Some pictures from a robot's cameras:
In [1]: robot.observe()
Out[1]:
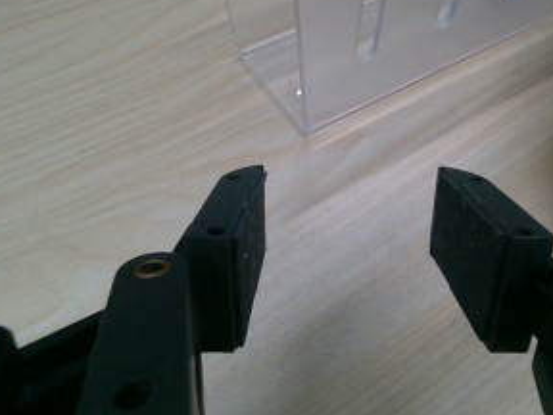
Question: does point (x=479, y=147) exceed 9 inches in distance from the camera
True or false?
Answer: false

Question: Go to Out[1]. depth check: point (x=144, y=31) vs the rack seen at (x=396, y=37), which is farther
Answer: point (x=144, y=31)

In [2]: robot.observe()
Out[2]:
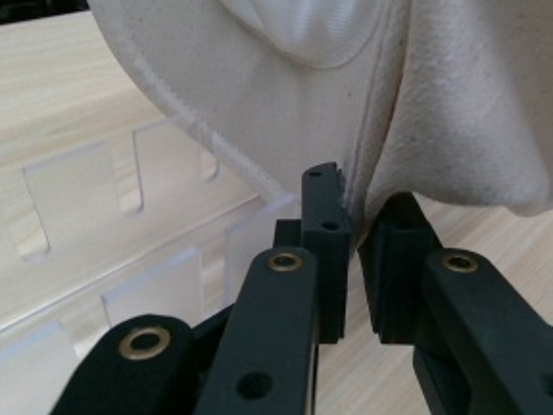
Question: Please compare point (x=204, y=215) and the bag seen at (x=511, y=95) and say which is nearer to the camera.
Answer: bag seen at (x=511, y=95)

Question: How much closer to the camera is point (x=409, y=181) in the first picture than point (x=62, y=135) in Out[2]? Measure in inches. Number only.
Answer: 4.3

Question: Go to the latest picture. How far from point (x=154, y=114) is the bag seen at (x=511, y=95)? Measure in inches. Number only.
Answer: 9.7

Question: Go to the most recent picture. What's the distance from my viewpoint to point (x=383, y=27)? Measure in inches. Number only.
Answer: 3.0

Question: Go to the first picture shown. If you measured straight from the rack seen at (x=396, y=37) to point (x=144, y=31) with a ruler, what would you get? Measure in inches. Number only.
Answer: 5.6

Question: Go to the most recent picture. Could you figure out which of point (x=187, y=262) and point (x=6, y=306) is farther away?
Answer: point (x=6, y=306)

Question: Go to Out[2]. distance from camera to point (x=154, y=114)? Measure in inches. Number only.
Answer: 11.4

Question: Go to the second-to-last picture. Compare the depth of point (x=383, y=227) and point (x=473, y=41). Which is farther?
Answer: point (x=473, y=41)

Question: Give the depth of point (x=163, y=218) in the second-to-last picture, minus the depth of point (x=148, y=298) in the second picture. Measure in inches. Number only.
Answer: 1.6

